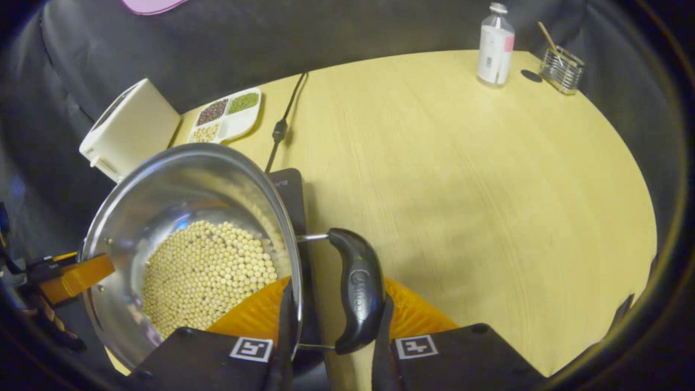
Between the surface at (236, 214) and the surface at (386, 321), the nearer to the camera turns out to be the surface at (386, 321).
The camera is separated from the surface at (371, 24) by 36.9 cm.
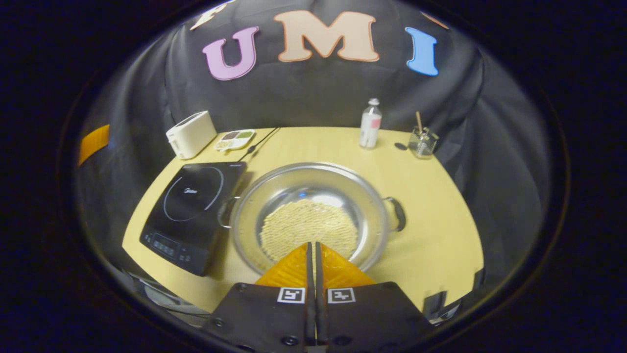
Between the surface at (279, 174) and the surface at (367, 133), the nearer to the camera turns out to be the surface at (279, 174).
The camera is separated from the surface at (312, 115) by 63.0 cm.
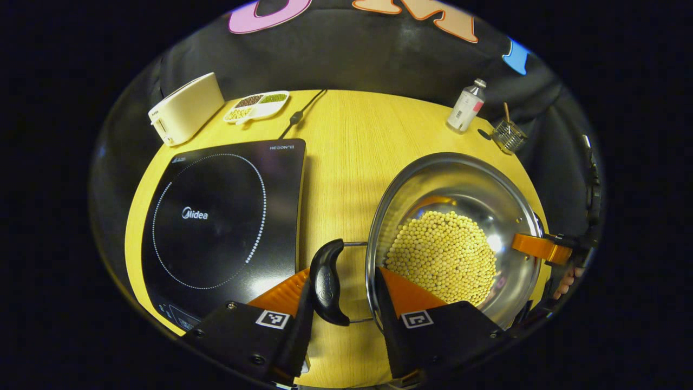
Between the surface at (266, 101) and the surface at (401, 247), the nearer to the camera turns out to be the surface at (401, 247).
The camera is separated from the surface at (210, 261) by 12.5 cm.
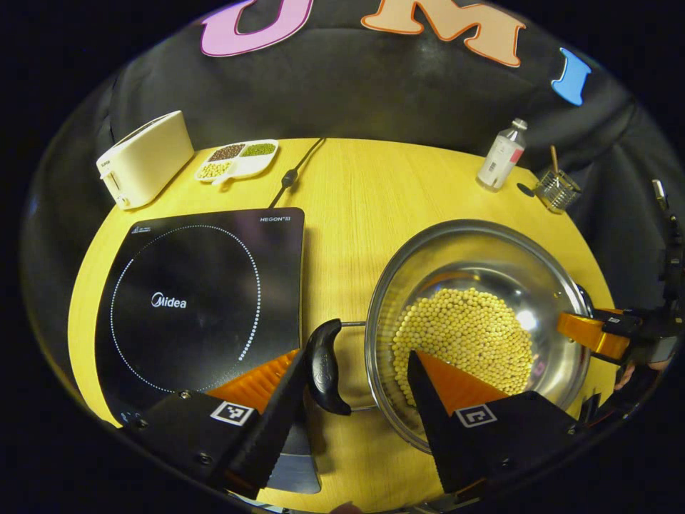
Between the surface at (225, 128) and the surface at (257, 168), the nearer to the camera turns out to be the surface at (257, 168).
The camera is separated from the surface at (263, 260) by 20.2 cm.
